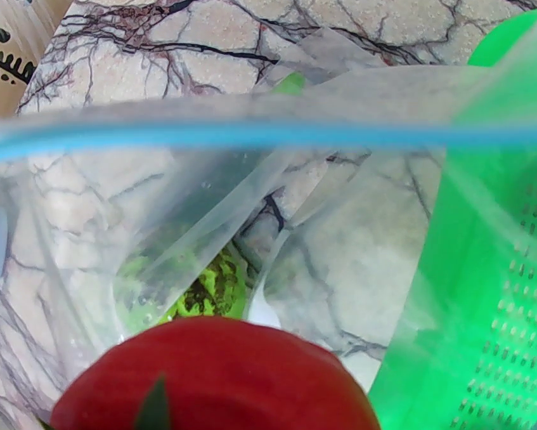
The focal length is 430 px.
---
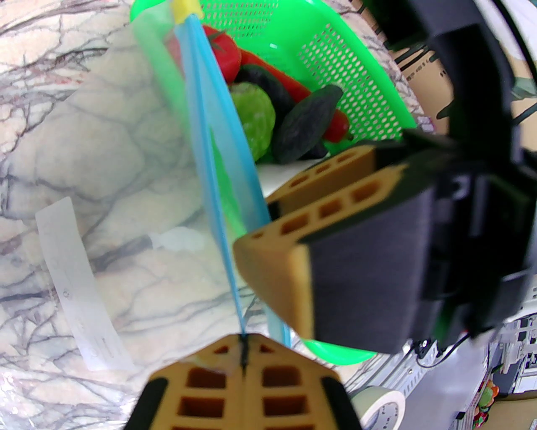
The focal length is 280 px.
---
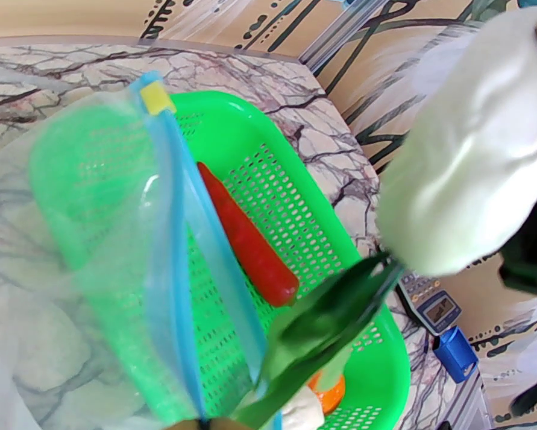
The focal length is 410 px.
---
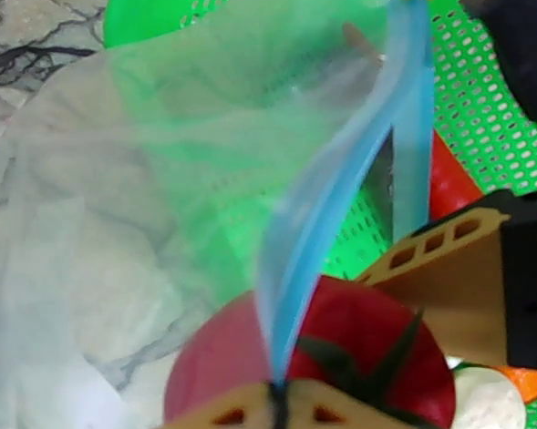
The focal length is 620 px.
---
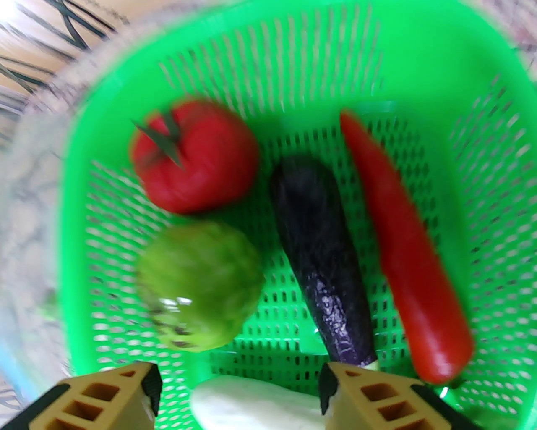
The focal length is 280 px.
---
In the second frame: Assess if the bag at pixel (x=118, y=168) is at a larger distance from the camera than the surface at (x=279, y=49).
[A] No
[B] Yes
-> A
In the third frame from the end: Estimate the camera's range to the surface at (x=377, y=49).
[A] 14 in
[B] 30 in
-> B
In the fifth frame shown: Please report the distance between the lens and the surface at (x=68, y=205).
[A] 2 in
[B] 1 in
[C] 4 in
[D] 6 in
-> D
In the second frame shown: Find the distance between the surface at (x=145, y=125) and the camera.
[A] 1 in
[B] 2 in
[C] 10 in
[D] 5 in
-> C
